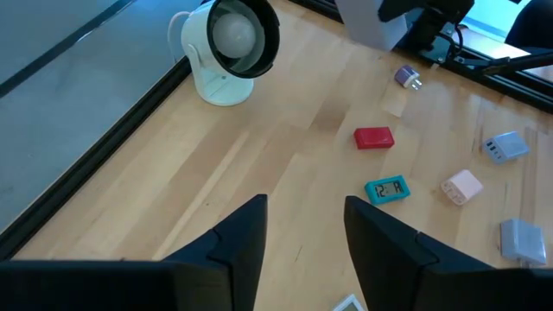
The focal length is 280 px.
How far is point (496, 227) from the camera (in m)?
0.444
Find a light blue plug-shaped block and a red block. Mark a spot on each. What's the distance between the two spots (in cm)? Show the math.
Light blue plug-shaped block: pixel (505, 147), depth ≈ 49.2 cm
Red block: pixel (373, 137), depth ≈ 47.9 cm
Difference across the image ≈ 24.2 cm
Depth difference = 49.2 - 47.9 = 1.3 cm
Straight-line distance = sqrt(difference across the image^2 + depth difference^2) = sqrt(24.2^2 + 1.3^2) = 24.2 cm
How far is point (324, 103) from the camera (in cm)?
52.2
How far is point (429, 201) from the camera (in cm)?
45.1
